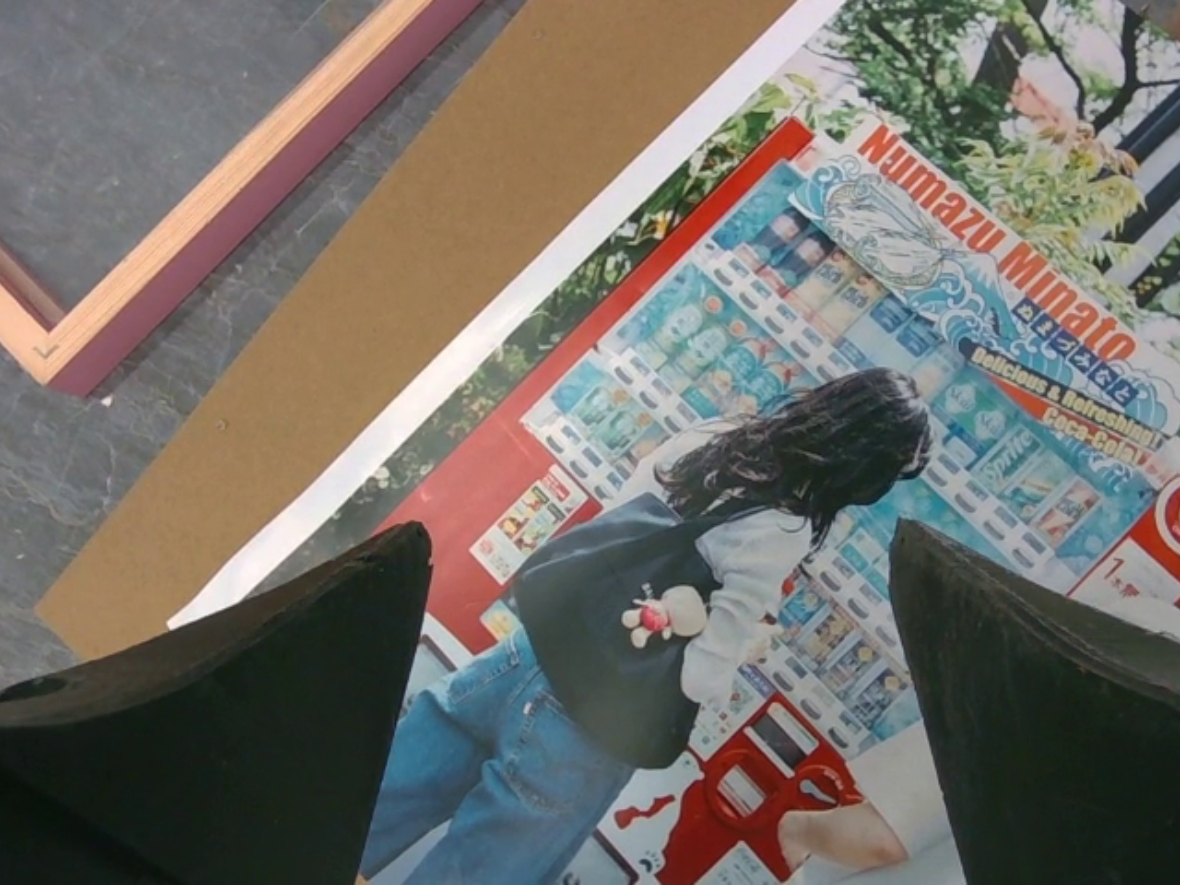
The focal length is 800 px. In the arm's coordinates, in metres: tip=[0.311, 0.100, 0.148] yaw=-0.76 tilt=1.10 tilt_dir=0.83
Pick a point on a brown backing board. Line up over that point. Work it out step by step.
Brown backing board: pixel (592, 72)
Spot straight below the gripper: (677, 575)
Offset right in the picture ≈ -0.031 m
Offset up in the picture ≈ 0.186 m
Picture right, in the arm's axes = (cos(yaw), sin(yaw)) = (cos(-0.76), sin(-0.76)) = (0.725, -0.689)
Picture up, in the arm's axes = (-sin(yaw), cos(yaw)) = (0.689, 0.725)
Move = offset right × picture right + offset up × picture up = -0.031 × (0.725, -0.689) + 0.186 × (0.689, 0.725) = (0.106, 0.156) m
New position = tip + move = (0.311, 0.100) + (0.106, 0.156) = (0.417, 0.256) m
Distance to move = √(0.106² + 0.156²) = 0.189 m
Lined up before the move (within 0.02 m)? 0.189 ≥ 0.02, so no
